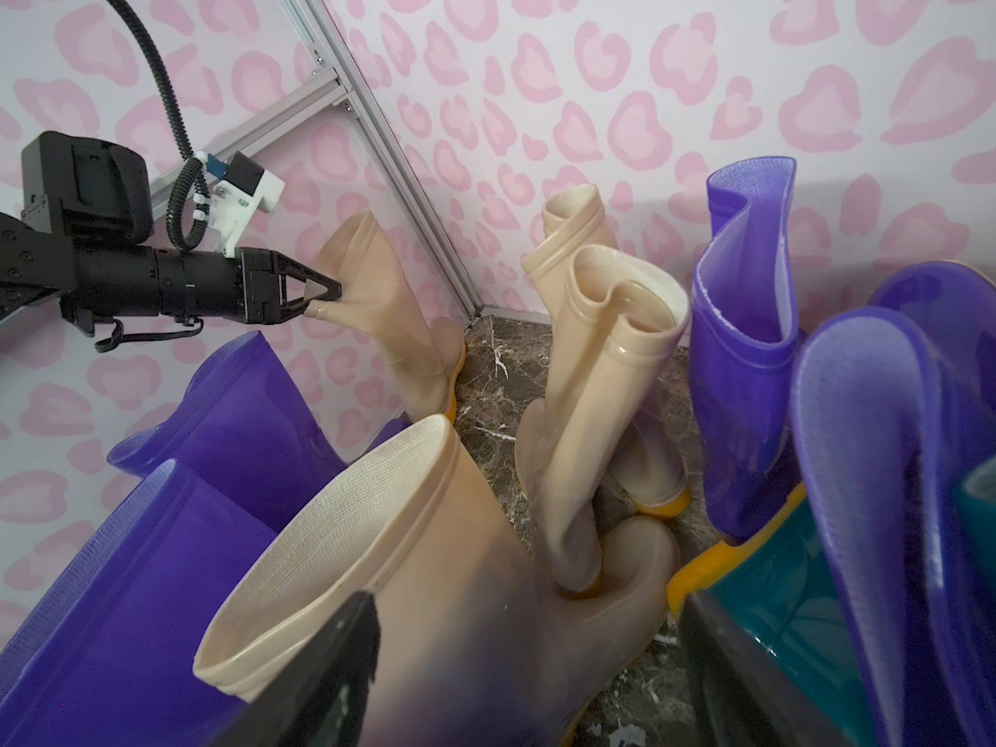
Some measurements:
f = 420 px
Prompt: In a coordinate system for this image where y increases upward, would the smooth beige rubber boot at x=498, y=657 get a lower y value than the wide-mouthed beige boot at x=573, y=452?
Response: yes

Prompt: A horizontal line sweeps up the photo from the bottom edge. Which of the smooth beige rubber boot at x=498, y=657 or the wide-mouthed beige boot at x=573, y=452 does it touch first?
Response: the smooth beige rubber boot

